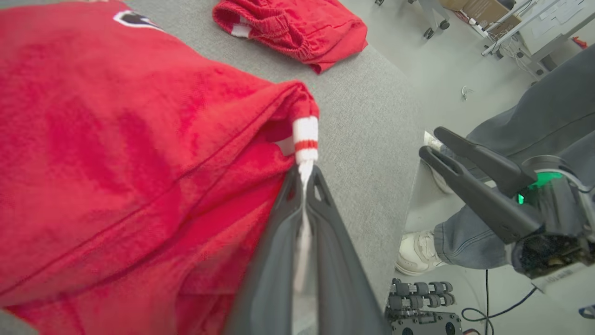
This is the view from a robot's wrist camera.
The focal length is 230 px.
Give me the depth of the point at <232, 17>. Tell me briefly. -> Somewhere near 0.221 meters.
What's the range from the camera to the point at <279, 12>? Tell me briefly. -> 0.211 meters or so.
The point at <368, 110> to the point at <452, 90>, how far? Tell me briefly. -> ~1.321 meters
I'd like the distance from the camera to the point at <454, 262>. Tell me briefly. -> 0.559 meters or so.
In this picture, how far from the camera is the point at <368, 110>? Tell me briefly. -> About 0.273 meters.
